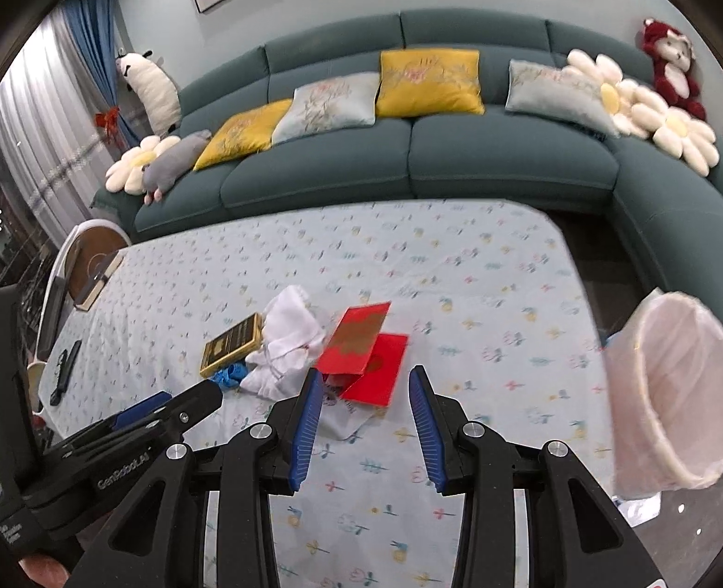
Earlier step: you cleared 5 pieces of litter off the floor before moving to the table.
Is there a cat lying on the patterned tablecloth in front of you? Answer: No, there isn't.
Is the dark green sofa at pixel column 409, row 164 less than 1200 millimetres from the camera? Answer: Yes.
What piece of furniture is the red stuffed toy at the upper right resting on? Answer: The sofa.
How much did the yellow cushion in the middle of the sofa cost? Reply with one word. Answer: Unknown
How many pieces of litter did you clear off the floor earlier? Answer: 5 pieces.
